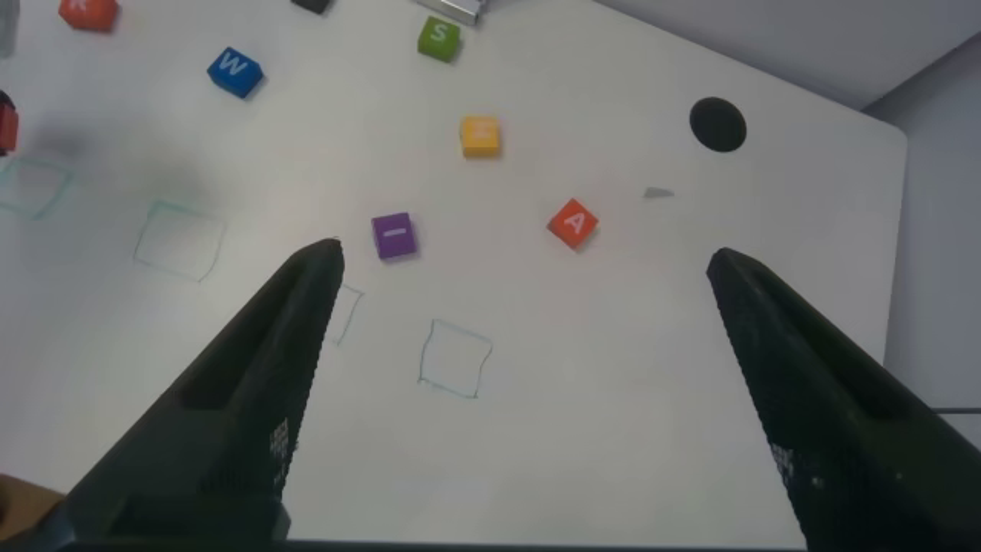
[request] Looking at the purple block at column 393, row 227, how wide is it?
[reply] 2.8 cm
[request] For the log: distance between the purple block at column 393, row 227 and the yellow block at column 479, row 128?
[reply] 11.4 cm
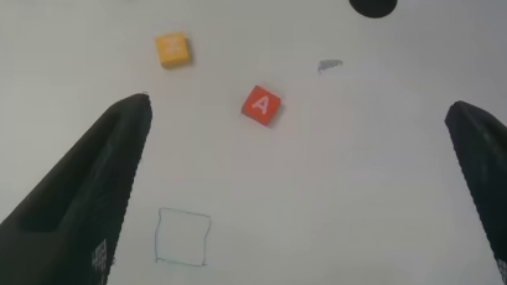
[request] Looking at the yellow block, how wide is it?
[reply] 3.0 cm
